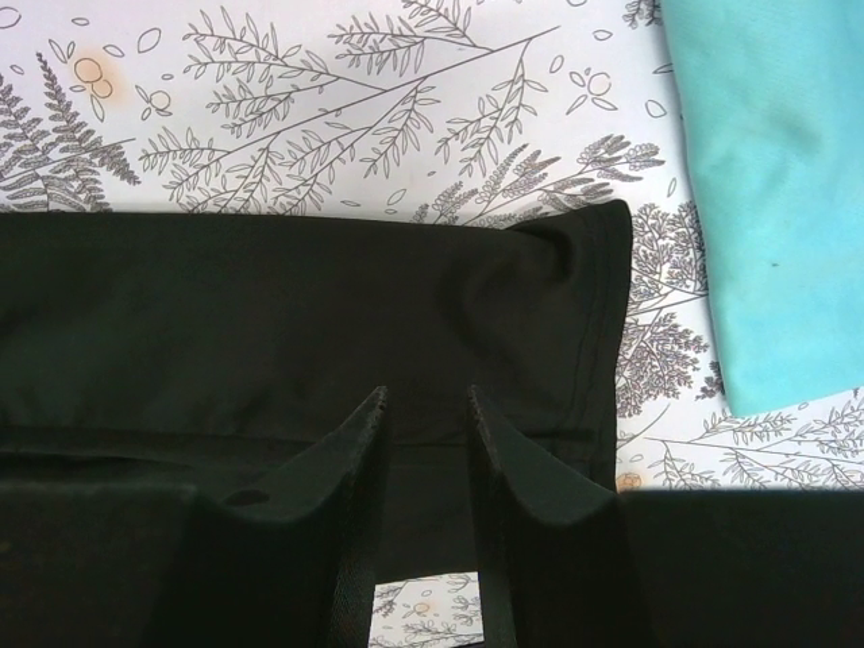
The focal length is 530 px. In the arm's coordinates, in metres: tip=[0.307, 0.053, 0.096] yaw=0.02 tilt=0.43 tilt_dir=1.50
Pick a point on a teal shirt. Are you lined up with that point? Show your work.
Teal shirt: pixel (770, 70)
Where the gripper would land: (422, 295)
Gap right in the picture: about 0.113 m
Gap up in the picture: about 0.085 m
Picture right, in the arm's axes = (cos(yaw), sin(yaw)) = (cos(0.02), sin(0.02)) = (1.000, 0.020)
Picture up, in the arm's axes = (-sin(yaw), cos(yaw)) = (-0.020, 1.000)
Move = gap right * picture right + gap up * picture up = 0.113 * (1.000, 0.020) + 0.085 * (-0.020, 1.000) = (0.111, 0.087) m
Target = tip + move = (0.307, 0.053) + (0.111, 0.087) = (0.418, 0.140) m
Length of the move = sqrt(0.111^2 + 0.087^2) = 0.141 m
Lined up (within 0.02 m)? 0.141 >= 0.02, so no
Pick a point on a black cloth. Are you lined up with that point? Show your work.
Black cloth: pixel (208, 343)
Where the gripper would land: (422, 295)
Gap right in the picture: about -0.090 m
Gap up in the picture: about -0.019 m
Picture right, in the arm's axes = (cos(yaw), sin(yaw)) = (cos(0.02), sin(0.02)) = (1.000, 0.020)
Picture up, in the arm's axes = (-sin(yaw), cos(yaw)) = (-0.020, 1.000)
Move = gap right * picture right + gap up * picture up = -0.090 * (1.000, 0.020) + (-0.019) * (-0.020, 1.000) = (-0.090, -0.021) m
Target = tip + move = (0.307, 0.053) + (-0.090, -0.021) = (0.217, 0.032) m
Length of the move = sqrt((-0.090)^2 + (-0.021)^2) = 0.092 m
Lined up (within 0.02 m)? 0.092 >= 0.02, so no
